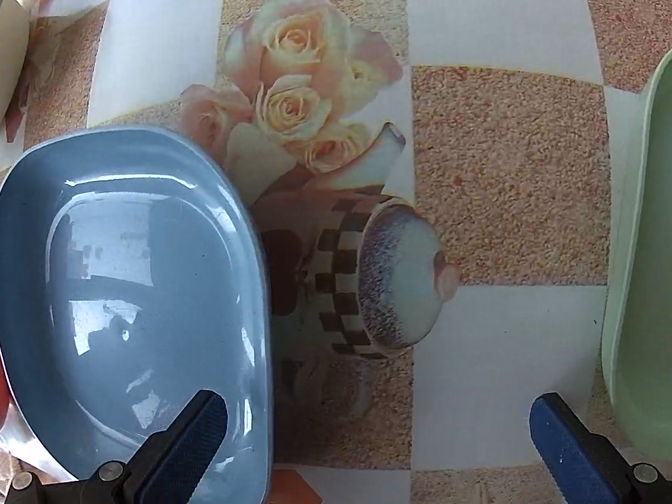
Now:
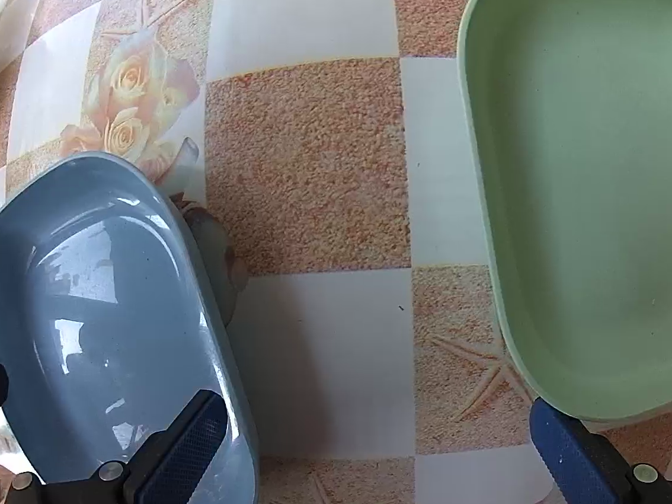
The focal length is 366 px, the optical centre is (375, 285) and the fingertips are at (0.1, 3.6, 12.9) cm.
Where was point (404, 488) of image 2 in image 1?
[552, 483]
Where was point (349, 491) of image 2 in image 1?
[510, 496]
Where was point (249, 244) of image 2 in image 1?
[464, 251]
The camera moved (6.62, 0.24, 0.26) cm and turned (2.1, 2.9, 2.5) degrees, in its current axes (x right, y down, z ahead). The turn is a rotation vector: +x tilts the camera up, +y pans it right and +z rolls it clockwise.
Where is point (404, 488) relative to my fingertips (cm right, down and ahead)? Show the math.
In image 1: (552, 483)
Lens distortion: too large to triangulate
Estimated depth: about 13.5 cm
Right of the camera: about 1.2 cm
Down from the camera: about 8.4 cm
Offset = (right, down, depth) - fingertips = (1.2, 8.4, 13.5) - (0.1, 3.6, 12.9) = (1.1, 4.8, 0.6) cm
Would the fingertips close on that exact spot? no
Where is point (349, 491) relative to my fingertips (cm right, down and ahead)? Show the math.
In image 1: (510, 496)
Lens distortion: too large to triangulate
Estimated depth: about 13.8 cm
Right of the camera: about -1.1 cm
Down from the camera: about 8.8 cm
Offset = (right, down, depth) - fingertips = (-1.1, 8.8, 13.8) - (0.1, 3.6, 12.9) = (-1.2, 5.2, 0.9) cm
Would the fingertips close on that exact spot? no
